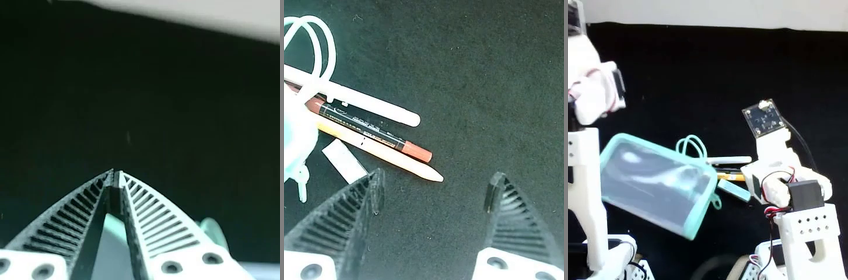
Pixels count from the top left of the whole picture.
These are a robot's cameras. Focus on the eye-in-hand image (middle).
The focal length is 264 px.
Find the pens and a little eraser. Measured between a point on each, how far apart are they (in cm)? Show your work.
Pens: pixel (371, 133), depth: about 22.3 cm
Little eraser: pixel (344, 160), depth: about 21.8 cm
Difference in the image plane: about 3.1 cm
Depth difference = 22.3 - 21.8 = 0.5 cm
Total distance = sqrt(difference in the image plane^2 + depth difference^2) = sqrt(3.1^2 + 0.5^2) = 3.1 cm
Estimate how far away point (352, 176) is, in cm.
21.8
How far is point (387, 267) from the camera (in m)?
0.23
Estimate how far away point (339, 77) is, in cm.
23.7
